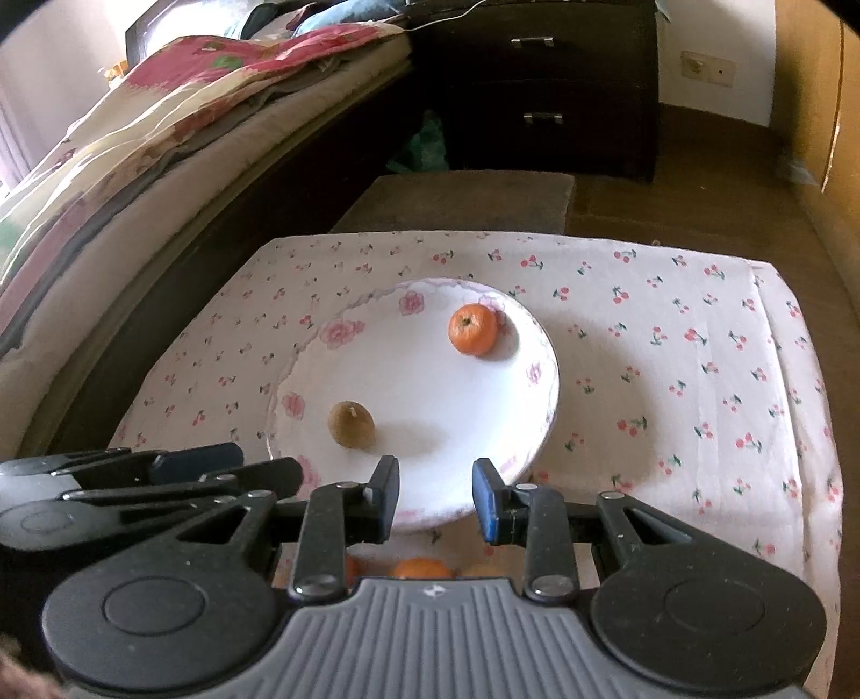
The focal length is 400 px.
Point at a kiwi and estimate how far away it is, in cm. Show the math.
Pixel: (350, 423)
Opposite edges: (327, 425), (374, 425)
Size in pixels = 374 - 327 = 47 px
True size ~ 2.9 cm
Distance = focal length * true size / size in pixels = 400 * 2.9 / 47 = 24.7 cm
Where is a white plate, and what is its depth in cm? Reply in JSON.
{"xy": [443, 408], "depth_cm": 25.6}
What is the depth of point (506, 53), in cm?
68.2
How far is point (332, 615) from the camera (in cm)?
4.9
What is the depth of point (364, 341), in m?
0.30
